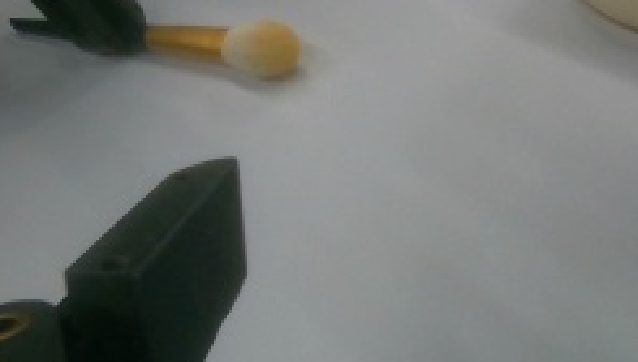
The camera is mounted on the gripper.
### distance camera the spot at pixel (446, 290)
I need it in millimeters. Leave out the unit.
179

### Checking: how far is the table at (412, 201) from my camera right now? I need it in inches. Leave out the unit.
7.9

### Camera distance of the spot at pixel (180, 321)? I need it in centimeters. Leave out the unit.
7.7

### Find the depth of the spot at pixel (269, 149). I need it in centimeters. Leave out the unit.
23.5

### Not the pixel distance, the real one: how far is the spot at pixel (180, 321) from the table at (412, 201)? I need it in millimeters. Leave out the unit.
136

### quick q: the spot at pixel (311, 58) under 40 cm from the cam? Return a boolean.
True

